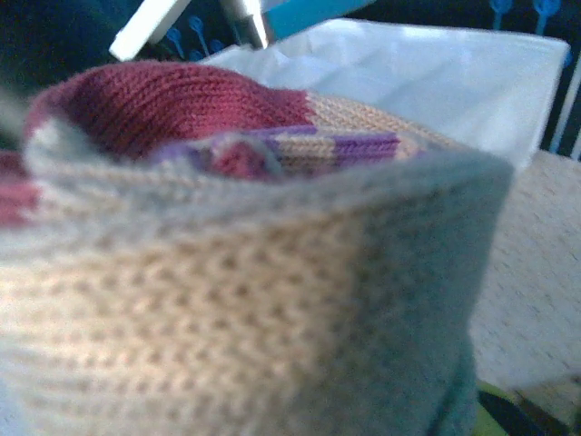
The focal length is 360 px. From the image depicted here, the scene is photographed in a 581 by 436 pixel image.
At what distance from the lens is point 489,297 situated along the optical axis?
246 mm

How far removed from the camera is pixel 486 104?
9.47 inches

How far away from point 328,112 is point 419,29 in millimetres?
345

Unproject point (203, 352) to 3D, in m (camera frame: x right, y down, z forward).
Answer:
(-0.011, 0.016, 0.044)

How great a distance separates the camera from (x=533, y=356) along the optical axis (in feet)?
0.698

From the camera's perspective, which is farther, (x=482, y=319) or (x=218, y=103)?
(x=482, y=319)

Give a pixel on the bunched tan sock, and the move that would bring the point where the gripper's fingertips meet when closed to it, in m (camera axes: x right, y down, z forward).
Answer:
(254,273), offset (-0.006, -0.028, -0.049)

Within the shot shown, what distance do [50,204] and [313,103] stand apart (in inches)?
1.70

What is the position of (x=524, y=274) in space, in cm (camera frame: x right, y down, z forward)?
(16.6, 3.8, 25.1)

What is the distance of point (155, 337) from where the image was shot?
0.140 ft

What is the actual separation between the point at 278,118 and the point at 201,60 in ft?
1.753

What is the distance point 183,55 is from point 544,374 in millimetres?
545

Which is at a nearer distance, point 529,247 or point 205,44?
point 529,247

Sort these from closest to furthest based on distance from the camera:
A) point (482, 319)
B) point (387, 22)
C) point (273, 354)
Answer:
point (273, 354) → point (482, 319) → point (387, 22)

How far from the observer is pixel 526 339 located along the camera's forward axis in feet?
0.724

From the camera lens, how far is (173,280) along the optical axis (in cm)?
4.2

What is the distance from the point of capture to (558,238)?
0.265 metres

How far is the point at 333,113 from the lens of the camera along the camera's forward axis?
0.062 metres
